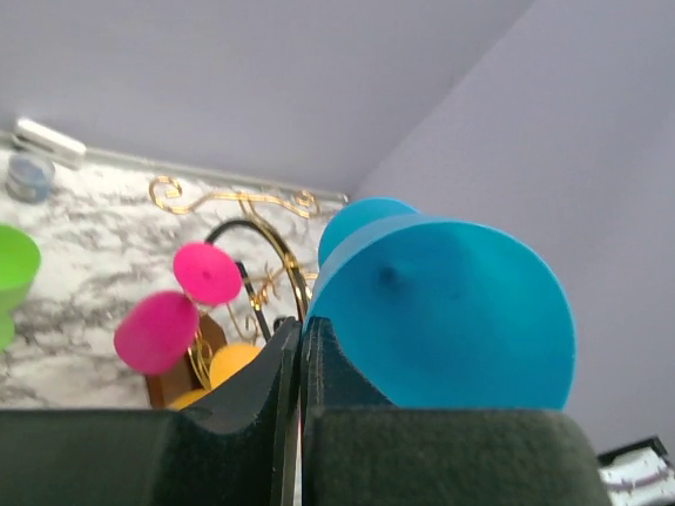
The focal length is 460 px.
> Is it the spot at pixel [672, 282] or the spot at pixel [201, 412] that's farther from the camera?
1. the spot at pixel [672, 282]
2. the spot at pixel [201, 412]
1
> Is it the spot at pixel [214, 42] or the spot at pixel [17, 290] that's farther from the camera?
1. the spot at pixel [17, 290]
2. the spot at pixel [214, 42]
2
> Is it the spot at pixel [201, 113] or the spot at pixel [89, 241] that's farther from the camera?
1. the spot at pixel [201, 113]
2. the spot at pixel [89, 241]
1
